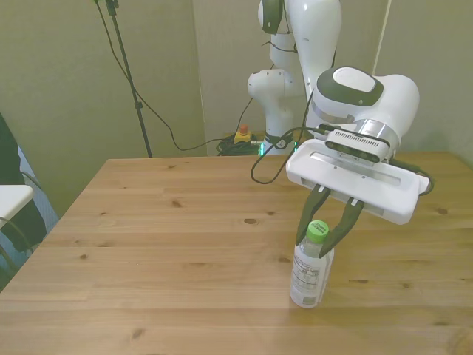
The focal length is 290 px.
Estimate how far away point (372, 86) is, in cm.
46.8
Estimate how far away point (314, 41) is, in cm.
61.2
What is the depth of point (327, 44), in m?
0.615
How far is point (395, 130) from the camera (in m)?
0.448
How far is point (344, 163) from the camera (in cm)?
45.7
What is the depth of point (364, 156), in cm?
43.7
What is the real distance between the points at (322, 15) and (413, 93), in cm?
24.8
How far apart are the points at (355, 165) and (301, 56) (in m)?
0.321
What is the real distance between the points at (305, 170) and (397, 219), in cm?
14.8
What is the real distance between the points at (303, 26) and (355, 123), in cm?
26.9
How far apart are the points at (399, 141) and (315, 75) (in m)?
0.268
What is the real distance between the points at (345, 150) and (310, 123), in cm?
11.6
